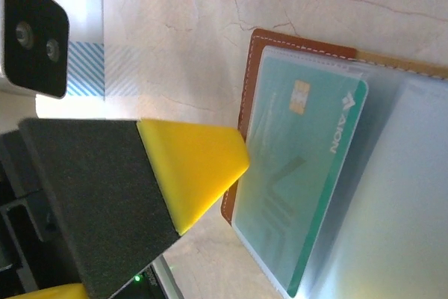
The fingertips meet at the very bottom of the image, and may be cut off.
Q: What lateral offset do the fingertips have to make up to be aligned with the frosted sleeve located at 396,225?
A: Right by 4.9 cm.
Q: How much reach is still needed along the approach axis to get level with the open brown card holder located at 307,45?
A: 5.8 cm.
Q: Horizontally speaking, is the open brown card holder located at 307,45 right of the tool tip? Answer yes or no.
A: Yes.
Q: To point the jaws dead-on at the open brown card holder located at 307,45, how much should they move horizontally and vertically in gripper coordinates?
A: Right by 3.5 cm, up by 7.0 cm.
